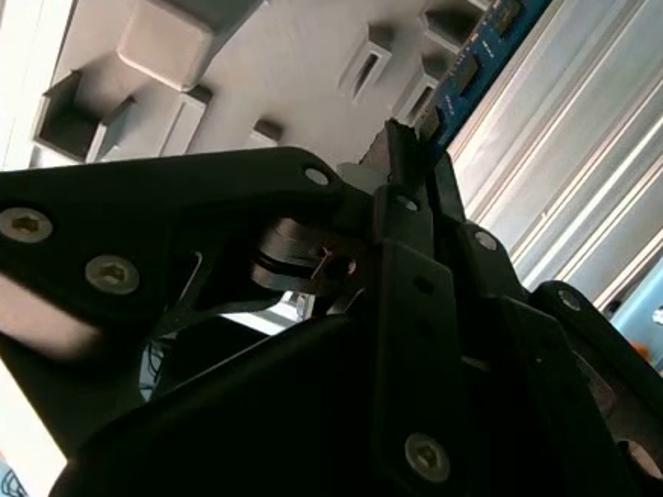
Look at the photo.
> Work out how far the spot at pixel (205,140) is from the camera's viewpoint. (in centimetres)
37.6 centimetres.
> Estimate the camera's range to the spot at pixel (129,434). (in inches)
2.5 inches.
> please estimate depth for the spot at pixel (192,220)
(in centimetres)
9.5 centimetres.
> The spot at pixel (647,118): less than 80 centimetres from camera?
Yep.
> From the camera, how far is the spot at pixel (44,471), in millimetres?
72 millimetres.
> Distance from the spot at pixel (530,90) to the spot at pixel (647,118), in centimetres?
7.6 centimetres.
